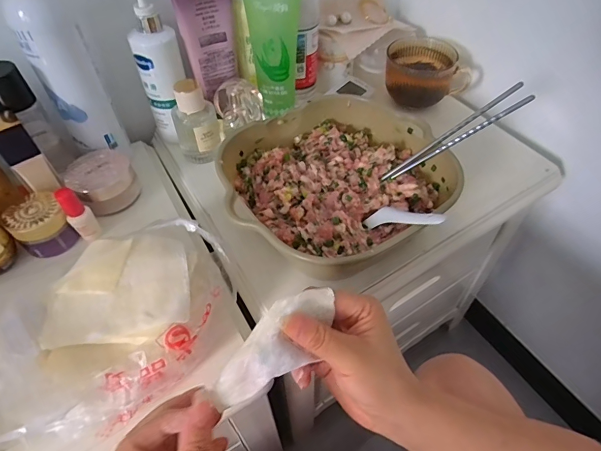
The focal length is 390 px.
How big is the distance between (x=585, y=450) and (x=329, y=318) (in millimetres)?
221

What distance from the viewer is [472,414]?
0.290m

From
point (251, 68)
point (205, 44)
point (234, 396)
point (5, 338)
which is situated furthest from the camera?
point (251, 68)

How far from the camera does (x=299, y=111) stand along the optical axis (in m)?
0.481

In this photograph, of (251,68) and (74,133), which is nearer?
(74,133)

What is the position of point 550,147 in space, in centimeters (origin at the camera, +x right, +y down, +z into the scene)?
(36.5, -11.3, 54.5)

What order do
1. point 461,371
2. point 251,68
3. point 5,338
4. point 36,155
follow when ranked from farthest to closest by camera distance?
point 251,68, point 36,155, point 461,371, point 5,338

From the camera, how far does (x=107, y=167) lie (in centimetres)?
46.1

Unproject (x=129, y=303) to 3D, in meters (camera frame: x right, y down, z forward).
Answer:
(-0.139, 0.063, 0.338)

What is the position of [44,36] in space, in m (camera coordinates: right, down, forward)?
(-0.251, -0.187, 0.398)

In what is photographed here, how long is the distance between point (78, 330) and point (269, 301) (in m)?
0.159

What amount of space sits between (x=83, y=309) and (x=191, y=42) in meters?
0.320

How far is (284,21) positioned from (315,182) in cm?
20.2

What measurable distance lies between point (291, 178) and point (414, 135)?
0.153 meters

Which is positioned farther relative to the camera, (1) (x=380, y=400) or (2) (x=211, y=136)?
(2) (x=211, y=136)

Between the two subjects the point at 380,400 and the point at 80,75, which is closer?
the point at 380,400

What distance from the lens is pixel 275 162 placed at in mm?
448

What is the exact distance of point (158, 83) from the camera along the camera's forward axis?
484mm

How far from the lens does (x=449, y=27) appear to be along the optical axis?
61.2 centimetres

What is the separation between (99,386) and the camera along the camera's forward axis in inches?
12.34

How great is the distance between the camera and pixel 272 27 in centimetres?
46.5

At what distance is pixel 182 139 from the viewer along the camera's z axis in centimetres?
50.5

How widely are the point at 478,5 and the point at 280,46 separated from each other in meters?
0.313
